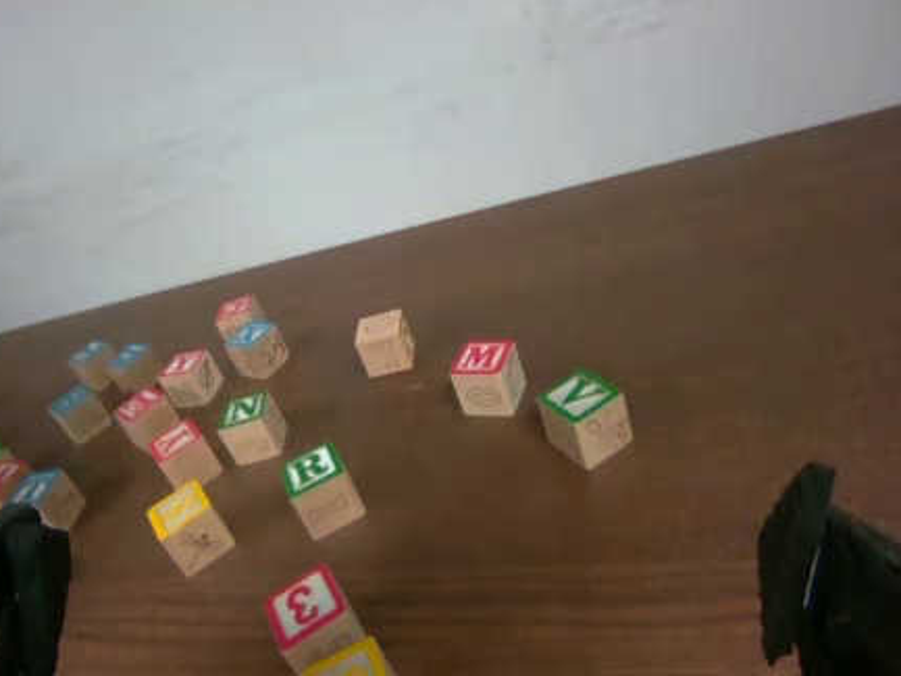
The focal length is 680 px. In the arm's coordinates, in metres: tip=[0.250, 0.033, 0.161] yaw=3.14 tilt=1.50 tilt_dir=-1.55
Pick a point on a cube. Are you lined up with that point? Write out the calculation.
Cube: at (317, 481)
Where the gripper would land, going straight down: below the picture
Gap right in the picture ≈ -0.087 m
Gap up in the picture ≈ 0.185 m
Picture right, in the arm's axes = (cos(yaw), sin(yaw)) = (cos(3.14), sin(3.14)) = (-1.000, 0.002)
Picture up, in the arm's axes = (-sin(yaw), cos(yaw)) = (-0.002, -1.000)
Move = gap right × picture right + gap up × picture up = -0.087 × (-1.000, 0.002) + 0.185 × (-0.002, -1.000) = (0.087, -0.185) m
New position = tip + move = (0.250, 0.033) + (0.087, -0.185) = (0.337, -0.152) m
Length of the move = √(0.087² + (-0.185)²) = 0.204 m
Lined up (within 0.02 m)? 0.204 ≥ 0.02, so no
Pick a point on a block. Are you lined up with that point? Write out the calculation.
Block: at (585, 419)
Where the gripper would land, going straight down: below the picture
Gap right in the picture ≈ 0.046 m
Gap up in the picture ≈ 0.179 m
Picture right, in the arm's axes = (cos(yaw), sin(yaw)) = (cos(3.14), sin(3.14)) = (-1.000, 0.002)
Picture up, in the arm's axes = (-sin(yaw), cos(yaw)) = (-0.002, -1.000)
Move = gap right × picture right + gap up × picture up = 0.046 × (-1.000, 0.002) + 0.179 × (-0.002, -1.000) = (-0.046, -0.179) m
New position = tip + move = (0.250, 0.033) + (-0.046, -0.179) = (0.204, -0.146) m
Length of the move = √((-0.046)² + (-0.179)²) = 0.185 m
Lined up (within 0.02 m)? 0.185 ≥ 0.02, so no
